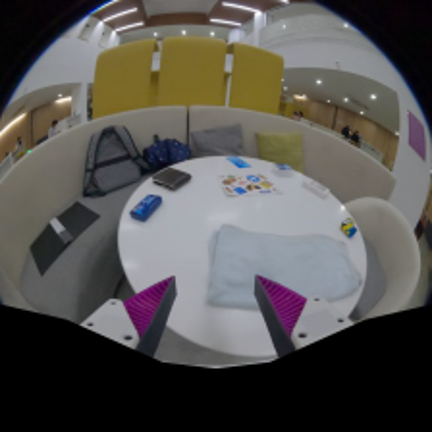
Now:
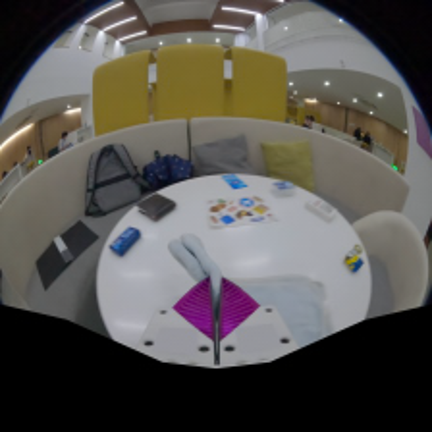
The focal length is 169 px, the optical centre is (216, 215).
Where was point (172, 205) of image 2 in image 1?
[188, 177]
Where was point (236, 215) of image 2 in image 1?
[246, 187]
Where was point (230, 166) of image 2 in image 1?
[226, 152]
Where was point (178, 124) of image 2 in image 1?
[178, 110]
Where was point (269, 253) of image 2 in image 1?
[280, 217]
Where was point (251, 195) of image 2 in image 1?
[256, 173]
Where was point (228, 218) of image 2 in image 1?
[240, 190]
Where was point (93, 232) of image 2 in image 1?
[93, 211]
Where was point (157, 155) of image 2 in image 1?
[156, 139]
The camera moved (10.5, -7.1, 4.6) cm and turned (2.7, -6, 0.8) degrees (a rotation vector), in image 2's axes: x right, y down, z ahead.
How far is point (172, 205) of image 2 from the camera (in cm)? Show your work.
Same point in image 1: (188, 177)
Lens distortion: small
Corrected for the turn = (188, 177) rotated by (-2.7, 6, -0.8) degrees = (206, 186)
Parallax in x = 206 − 172 = 34 px
Pixels from centre = 206 − 216 = -10 px
Depth = (focal length × move right − pixels from centre × move ahead) ÷ parallax = (169 × 10.5 − (-10) × 4.6) ÷ 34 = (1774.5 − (-46)) ÷ 34 = 1820.5 ÷ 34 = 53.5 cm
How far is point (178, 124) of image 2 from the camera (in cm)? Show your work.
Same point in image 1: (178, 110)
Lens distortion: too large to triangulate
Estimated depth ≈ 114.6 cm
